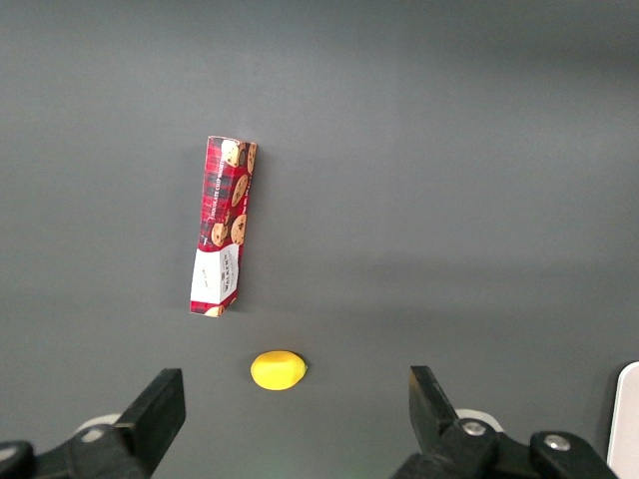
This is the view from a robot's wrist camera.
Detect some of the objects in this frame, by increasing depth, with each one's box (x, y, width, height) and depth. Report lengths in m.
red cookie box: [191, 137, 66, 179]; 0.463 m
yellow lemon: [251, 350, 57, 40]; 0.564 m

